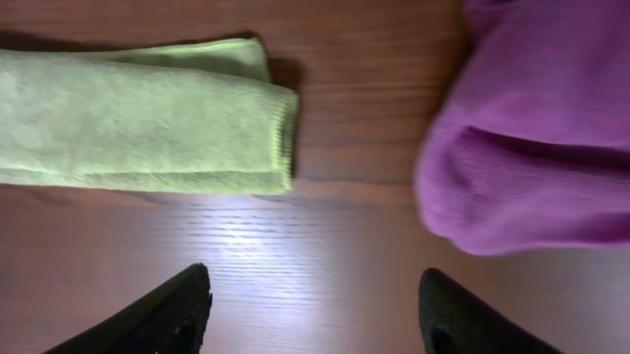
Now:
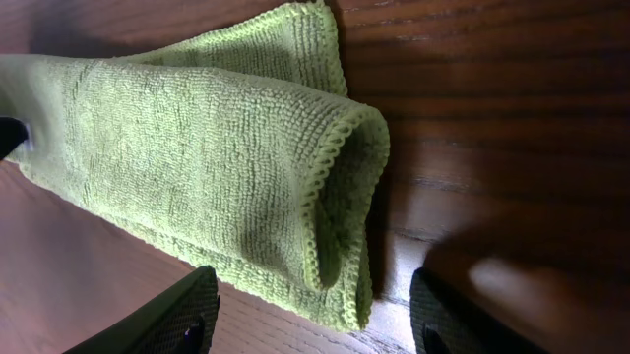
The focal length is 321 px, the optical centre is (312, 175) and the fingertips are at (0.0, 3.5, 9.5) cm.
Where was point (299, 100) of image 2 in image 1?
[264, 88]
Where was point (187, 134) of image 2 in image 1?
[182, 108]
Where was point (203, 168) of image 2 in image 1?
[200, 125]
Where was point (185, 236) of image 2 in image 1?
[180, 169]
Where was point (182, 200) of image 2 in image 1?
[182, 146]
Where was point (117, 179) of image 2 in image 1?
[108, 144]
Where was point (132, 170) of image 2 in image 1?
[125, 135]
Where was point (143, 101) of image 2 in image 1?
[140, 89]
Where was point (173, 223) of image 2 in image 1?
[174, 161]
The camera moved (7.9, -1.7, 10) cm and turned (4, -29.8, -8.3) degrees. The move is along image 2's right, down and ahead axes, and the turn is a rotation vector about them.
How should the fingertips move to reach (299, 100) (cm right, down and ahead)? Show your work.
Same point in image 1: (264, 88)
Lens distortion: small
With the camera's turn undone = (264, 88) rotated by (-4, 29.8, 8.3) degrees = (449, 113)
Parallax in x = 449 - 299 = 150 px
Pixels from centre = 449 - 312 = 137 px
Depth = (focal length * move right - pixels from centre * move ahead) / parallax = (321 * 7.9 - 137 * 10) / 150 = (2535.9 - 1370) / 150 = 1165.9 / 150 = 7.8 cm
Right of the camera = (x - centre x) * depth / focal length = (299 - 312) * 7.8 / 321 = -0.3 cm
Down from the camera = (y - centre y) * depth / focal length = (100 - 175) * 7.8 / 321 = -1.8 cm
From the fingertips = (right, down, depth) - fingertips = (-0.3, -1.8, 7.8) - (0.0, 3.5, 9.5) = (-0.3, -5.3, -1.7) cm
Between the fingers? no
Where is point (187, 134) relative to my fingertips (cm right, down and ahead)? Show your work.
Same point in image 1: (182, 108)
Lens distortion: small
With the camera's turn undone = (182, 108) rotated by (-4, 29.8, 8.3) degrees = (364, 130)
Parallax in x = 364 - 187 = 177 px
Pixels from centre = 364 - 312 = 52 px
Depth = (focal length * move right - pixels from centre * move ahead) / parallax = (321 * 7.9 - 52 * 10) / 177 = (2535.9 - 520) / 177 = 2015.9 / 177 = 11.4 cm
Right of the camera = (x - centre x) * depth / focal length = (187 - 312) * 11.4 / 321 = -4.4 cm
Down from the camera = (y - centre y) * depth / focal length = (134 - 175) * 11.4 / 321 = -1.5 cm
From the fingertips = (right, down, depth) - fingertips = (-4.4, -1.5, 11.4) - (0.0, 3.5, 9.5) = (-4.4, -5.0, 1.9) cm
Between the fingers? no
